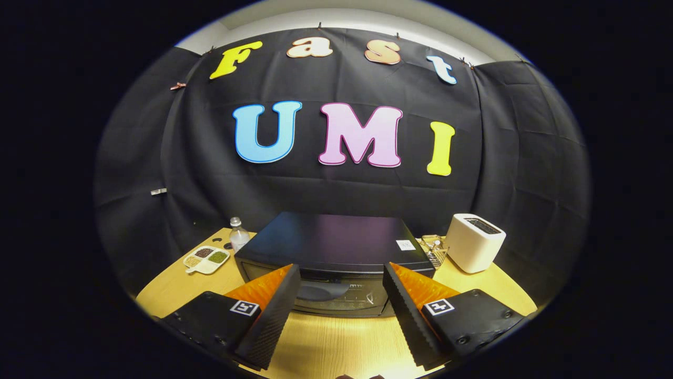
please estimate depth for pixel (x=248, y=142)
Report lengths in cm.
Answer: Roughly 68 centimeters.
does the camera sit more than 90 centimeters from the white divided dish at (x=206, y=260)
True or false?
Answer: False.
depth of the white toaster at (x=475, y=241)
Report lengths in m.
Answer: Roughly 0.36 meters.
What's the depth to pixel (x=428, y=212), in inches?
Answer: Roughly 31 inches.
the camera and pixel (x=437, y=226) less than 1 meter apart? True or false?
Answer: True.
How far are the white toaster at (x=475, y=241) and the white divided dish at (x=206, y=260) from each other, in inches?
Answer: Roughly 31 inches.
